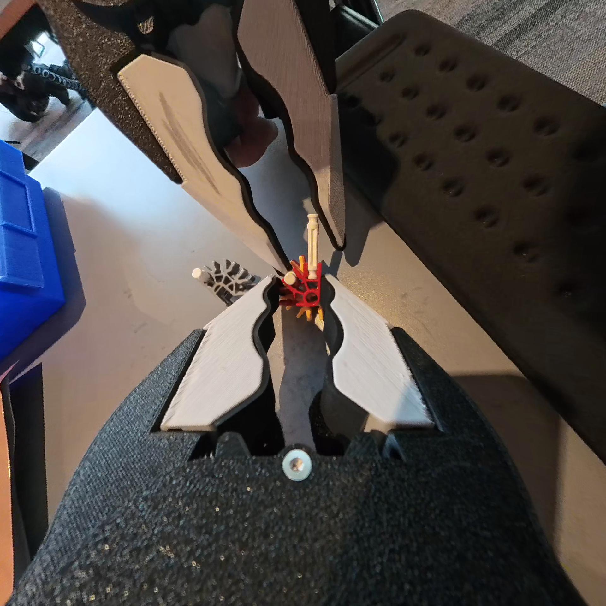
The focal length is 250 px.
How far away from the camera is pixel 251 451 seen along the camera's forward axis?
0.475ft

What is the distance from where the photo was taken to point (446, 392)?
0.070m

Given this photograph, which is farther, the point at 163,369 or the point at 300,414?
the point at 300,414

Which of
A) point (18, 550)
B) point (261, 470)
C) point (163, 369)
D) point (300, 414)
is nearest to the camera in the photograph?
point (261, 470)

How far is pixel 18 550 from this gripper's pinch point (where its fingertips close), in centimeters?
25.6

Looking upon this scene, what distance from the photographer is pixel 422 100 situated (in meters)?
0.141

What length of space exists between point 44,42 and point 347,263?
11.689 feet

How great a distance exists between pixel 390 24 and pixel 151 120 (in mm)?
170

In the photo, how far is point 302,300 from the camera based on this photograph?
14.1cm

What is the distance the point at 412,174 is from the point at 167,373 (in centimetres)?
14.3

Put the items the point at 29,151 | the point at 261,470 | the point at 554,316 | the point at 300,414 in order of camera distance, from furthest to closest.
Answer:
the point at 29,151, the point at 300,414, the point at 554,316, the point at 261,470

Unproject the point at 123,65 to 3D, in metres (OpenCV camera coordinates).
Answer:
(-0.066, -0.088, 0.094)

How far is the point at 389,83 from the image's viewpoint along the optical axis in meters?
0.151

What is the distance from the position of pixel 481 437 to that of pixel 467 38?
0.668 ft

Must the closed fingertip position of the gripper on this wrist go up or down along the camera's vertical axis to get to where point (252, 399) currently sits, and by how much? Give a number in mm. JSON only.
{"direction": "down", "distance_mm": 41}

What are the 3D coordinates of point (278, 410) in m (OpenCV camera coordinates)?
(-0.014, 0.062, 0.147)

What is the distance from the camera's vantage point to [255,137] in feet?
0.486

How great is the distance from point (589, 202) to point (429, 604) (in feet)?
0.479

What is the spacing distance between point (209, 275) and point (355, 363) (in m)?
0.111

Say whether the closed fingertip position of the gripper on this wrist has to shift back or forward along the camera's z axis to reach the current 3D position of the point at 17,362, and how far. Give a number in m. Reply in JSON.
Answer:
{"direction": "forward", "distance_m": 0.088}

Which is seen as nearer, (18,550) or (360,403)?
(360,403)

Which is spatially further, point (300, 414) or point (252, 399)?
point (300, 414)

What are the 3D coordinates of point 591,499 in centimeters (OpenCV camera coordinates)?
(11.1, 7.6, 9.8)

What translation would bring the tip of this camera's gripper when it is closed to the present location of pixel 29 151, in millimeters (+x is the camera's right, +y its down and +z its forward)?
(-2161, -1183, 1857)

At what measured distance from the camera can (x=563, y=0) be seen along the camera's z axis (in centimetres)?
88.8

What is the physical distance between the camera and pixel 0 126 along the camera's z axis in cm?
234.5

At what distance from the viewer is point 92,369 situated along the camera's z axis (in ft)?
0.670
